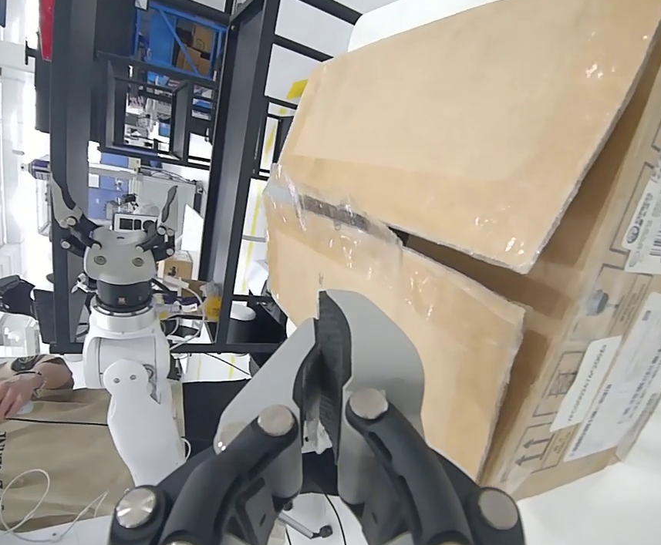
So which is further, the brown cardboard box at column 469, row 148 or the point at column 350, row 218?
point at column 350, row 218
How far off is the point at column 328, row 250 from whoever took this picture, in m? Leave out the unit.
0.292
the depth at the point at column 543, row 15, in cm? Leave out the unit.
15.6
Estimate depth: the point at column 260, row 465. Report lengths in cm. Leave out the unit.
7.2
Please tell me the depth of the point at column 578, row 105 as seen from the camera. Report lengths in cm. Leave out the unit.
13.4
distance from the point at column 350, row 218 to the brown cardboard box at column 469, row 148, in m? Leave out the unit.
0.101
